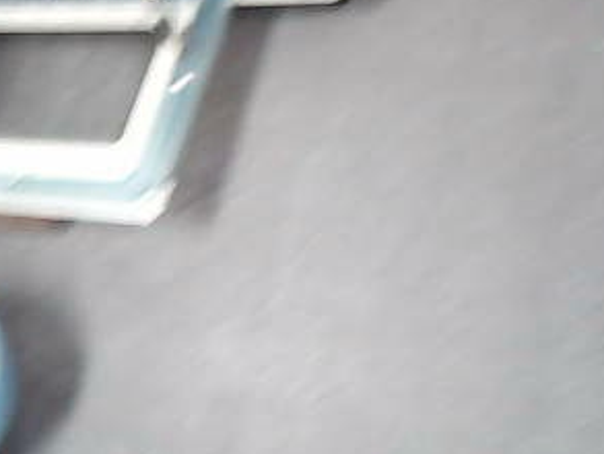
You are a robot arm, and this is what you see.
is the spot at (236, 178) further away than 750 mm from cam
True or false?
False.
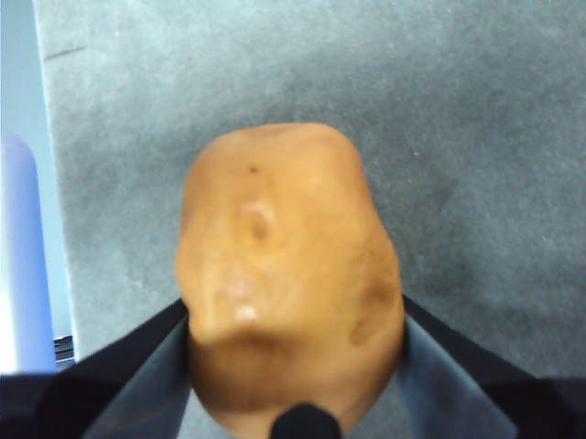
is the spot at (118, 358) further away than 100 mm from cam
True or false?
False.
